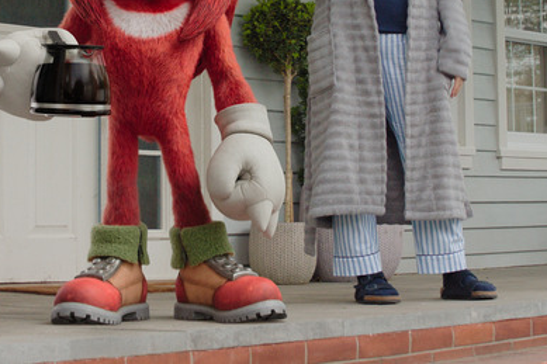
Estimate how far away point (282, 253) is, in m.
4.820
